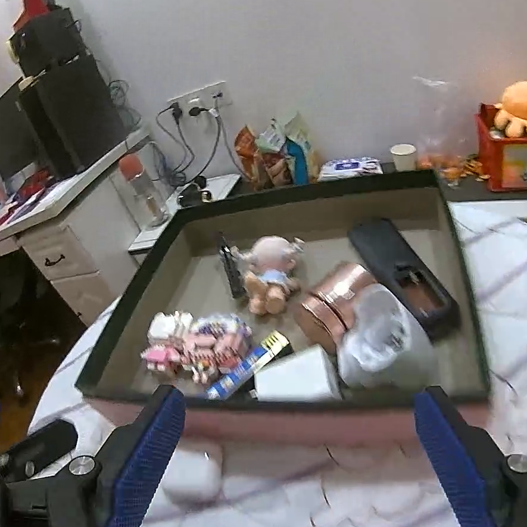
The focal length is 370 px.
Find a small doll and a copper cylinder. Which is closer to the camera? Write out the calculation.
Small doll: at (273, 257), depth ≈ 31.3 cm
Copper cylinder: at (326, 308), depth ≈ 24.4 cm
Comparison: 24.4 < 31.3
Answer: copper cylinder
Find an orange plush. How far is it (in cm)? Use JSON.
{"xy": [524, 104], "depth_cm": 71.7}
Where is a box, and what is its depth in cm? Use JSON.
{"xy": [514, 163], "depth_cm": 80.3}
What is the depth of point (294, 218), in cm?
37.1
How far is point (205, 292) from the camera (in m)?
0.360
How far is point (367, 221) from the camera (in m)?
0.354
